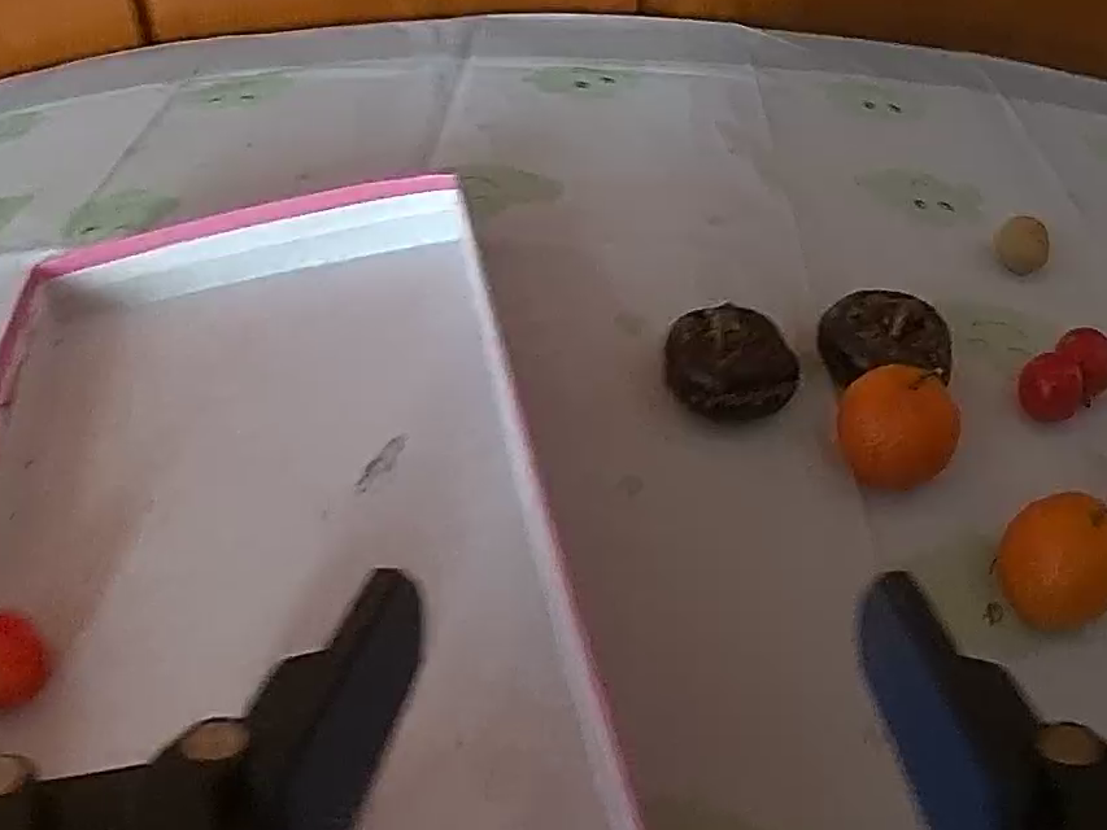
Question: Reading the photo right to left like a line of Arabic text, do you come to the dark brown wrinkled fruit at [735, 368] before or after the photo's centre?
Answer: before

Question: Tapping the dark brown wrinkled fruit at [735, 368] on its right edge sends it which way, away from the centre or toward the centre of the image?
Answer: toward the centre

